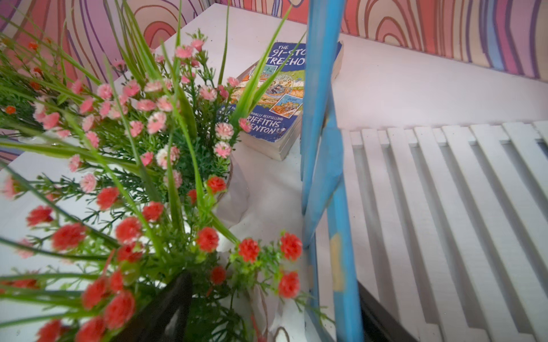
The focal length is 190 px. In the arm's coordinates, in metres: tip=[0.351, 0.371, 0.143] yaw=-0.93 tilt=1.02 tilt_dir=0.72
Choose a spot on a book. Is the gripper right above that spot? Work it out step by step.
Book: pixel (274, 118)
Spot straight below the gripper: (279, 288)
Gap right in the picture: about 0.001 m
Gap up in the picture: about 0.186 m
Picture right, in the arm's axes = (cos(yaw), sin(yaw)) = (cos(-0.93), sin(-0.93)) = (0.598, -0.802)
Picture up, in the arm's axes = (-sin(yaw), cos(yaw)) = (0.802, 0.598)
Move = gap right * picture right + gap up * picture up = 0.001 * (0.598, -0.802) + 0.186 * (0.802, 0.598) = (0.150, 0.110) m
Target = tip + move = (0.351, 0.371) + (0.150, 0.110) = (0.501, 0.481) m
Distance to move = sqrt(0.150^2 + 0.110^2) = 0.186 m
Lined up (within 0.02 m)? 0.186 >= 0.02, so no
